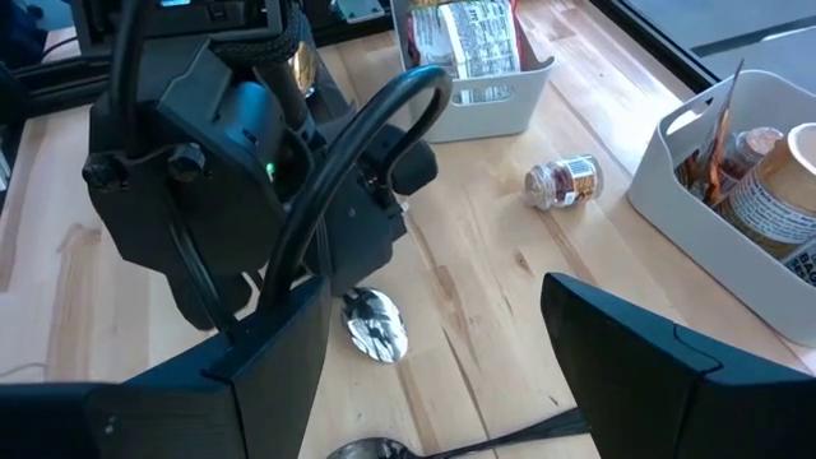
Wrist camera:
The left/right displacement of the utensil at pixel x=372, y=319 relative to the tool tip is 3.5 cm left.
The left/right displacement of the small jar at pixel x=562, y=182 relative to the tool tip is 12.1 cm right.
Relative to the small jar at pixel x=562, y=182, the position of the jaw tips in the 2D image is lower.
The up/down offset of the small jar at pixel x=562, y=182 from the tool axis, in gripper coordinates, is 3.2 cm down.
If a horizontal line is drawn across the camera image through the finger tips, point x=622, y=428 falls below it.
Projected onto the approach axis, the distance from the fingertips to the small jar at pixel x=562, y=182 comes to 24.5 cm.
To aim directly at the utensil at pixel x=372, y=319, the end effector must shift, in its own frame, down.
